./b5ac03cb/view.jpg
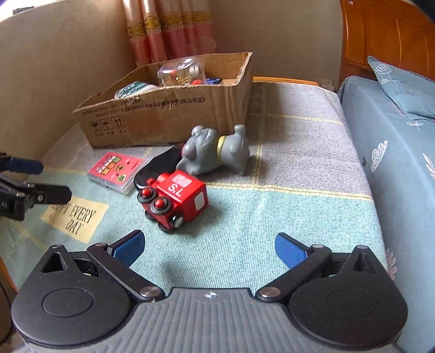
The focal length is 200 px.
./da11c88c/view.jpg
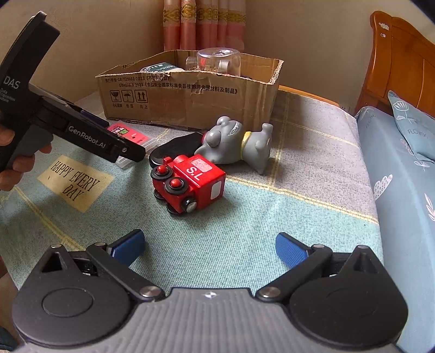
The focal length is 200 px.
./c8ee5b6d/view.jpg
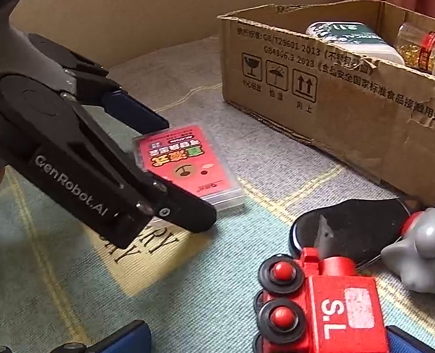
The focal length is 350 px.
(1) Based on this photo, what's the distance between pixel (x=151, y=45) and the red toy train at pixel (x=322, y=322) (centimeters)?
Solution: 40.4
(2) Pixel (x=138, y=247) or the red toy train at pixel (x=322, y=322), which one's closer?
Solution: red toy train at pixel (x=322, y=322)
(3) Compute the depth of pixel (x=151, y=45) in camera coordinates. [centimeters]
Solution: 42.9
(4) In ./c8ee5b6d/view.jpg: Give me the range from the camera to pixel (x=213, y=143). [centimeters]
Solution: 23.7
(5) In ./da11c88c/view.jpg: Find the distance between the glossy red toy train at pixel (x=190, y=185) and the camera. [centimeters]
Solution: 15.7
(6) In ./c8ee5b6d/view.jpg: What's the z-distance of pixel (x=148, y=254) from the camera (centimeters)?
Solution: 18.3
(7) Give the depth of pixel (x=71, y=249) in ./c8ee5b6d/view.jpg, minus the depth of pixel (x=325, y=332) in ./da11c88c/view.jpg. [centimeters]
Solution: 15.5
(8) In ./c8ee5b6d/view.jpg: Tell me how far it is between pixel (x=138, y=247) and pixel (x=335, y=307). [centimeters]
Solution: 11.1
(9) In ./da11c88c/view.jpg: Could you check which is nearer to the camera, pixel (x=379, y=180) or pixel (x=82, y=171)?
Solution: pixel (x=82, y=171)
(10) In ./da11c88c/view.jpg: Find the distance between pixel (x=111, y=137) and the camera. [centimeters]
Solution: 13.9
